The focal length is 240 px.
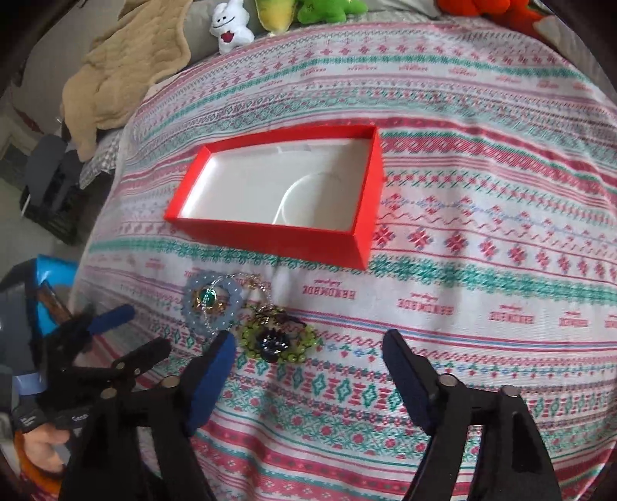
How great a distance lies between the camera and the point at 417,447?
122 millimetres

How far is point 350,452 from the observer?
13.2 centimetres

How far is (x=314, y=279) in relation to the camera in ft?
0.635

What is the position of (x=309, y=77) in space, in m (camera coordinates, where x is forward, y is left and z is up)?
(0.274, 0.002, 0.292)

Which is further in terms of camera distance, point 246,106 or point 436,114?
point 246,106

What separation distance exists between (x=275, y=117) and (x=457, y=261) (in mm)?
266

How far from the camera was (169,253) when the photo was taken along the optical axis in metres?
0.253

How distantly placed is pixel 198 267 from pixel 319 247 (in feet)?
0.491

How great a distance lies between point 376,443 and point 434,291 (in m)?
0.120

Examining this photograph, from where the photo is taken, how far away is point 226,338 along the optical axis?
0.336 feet

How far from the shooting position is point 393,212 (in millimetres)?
188

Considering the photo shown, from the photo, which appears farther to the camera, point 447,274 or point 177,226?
point 177,226

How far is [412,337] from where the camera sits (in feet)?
0.516

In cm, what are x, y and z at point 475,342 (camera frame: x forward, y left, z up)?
(13.8, -12.1, -5.4)

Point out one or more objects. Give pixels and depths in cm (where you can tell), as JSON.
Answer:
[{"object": "open red box", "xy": [278, 235], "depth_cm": 16.1}, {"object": "pale blue bead bracelet", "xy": [216, 304]}, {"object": "beige blanket", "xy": [127, 69]}]

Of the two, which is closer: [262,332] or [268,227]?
[268,227]

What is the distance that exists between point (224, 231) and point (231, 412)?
159mm

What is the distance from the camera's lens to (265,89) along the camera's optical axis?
0.302 m
